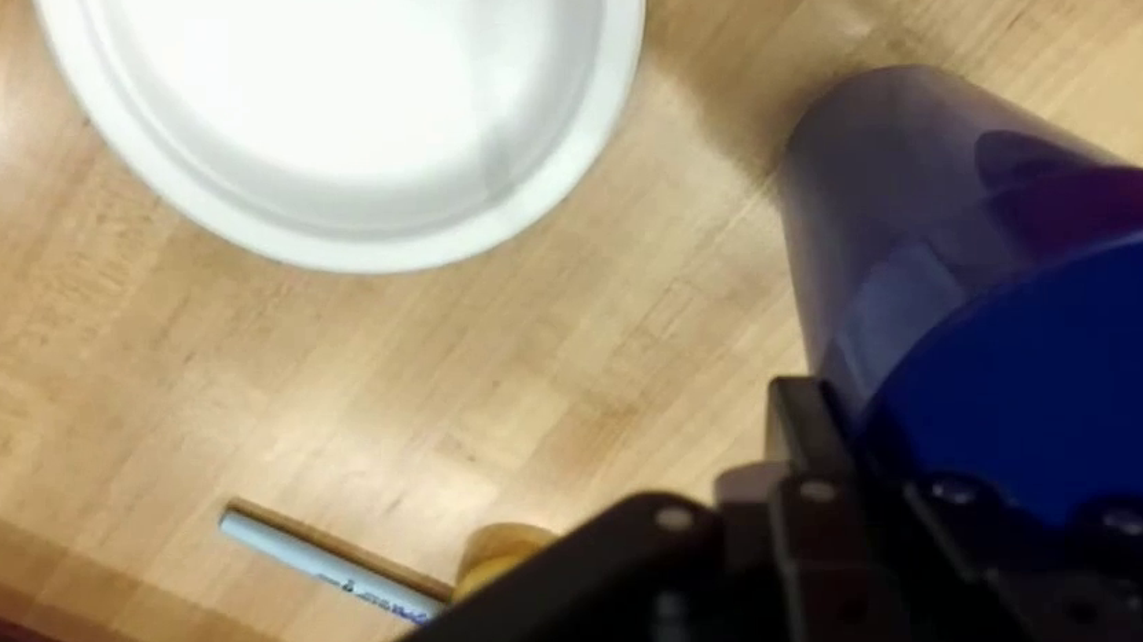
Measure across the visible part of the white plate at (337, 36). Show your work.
True size ~ 15.0 cm
Opposite edges: (54, 58), (637, 58)
Size in pixels = 637 - 54 = 583 px
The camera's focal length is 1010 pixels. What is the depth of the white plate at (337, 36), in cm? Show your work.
Distance from the camera = focal length * true size / size in pixels = 1010 * 15.0 / 583 = 26.0 cm
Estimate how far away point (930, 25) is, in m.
0.281
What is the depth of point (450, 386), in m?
0.330
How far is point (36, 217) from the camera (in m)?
0.300
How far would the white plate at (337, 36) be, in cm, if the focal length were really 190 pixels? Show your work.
Distance from the camera = focal length * true size / size in pixels = 190 * 15.0 / 583 = 4.9 cm
